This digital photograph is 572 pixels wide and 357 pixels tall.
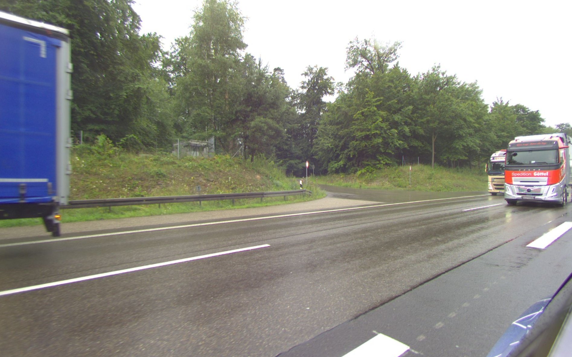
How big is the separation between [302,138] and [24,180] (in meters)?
65.5

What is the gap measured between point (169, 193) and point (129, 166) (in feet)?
8.11

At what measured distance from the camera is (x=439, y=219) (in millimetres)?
10816

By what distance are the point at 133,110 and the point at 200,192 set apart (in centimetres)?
869

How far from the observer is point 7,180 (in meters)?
4.59

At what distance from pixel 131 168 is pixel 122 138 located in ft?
18.0

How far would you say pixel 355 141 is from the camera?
3886cm

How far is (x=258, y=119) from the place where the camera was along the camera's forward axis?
65.0ft

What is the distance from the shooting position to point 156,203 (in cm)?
1386

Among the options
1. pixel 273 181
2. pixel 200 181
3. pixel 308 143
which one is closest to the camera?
pixel 200 181

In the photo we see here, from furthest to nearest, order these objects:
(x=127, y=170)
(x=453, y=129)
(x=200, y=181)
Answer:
(x=453, y=129), (x=200, y=181), (x=127, y=170)

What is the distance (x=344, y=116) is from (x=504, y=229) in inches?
1588

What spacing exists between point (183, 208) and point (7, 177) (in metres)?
9.49

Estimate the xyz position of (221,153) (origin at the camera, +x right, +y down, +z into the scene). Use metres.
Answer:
(-4.25, -1.56, 19.64)

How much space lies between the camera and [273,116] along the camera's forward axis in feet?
70.9

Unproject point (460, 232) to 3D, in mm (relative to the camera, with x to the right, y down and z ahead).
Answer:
(4677, 1386, 8134)

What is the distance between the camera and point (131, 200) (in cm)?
1260

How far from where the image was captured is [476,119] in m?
43.3

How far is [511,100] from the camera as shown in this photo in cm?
6778

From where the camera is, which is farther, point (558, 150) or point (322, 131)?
point (322, 131)

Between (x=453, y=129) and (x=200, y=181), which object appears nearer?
(x=200, y=181)

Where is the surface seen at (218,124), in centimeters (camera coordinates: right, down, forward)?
(-498, -383, 2197)

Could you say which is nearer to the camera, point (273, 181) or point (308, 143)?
point (273, 181)
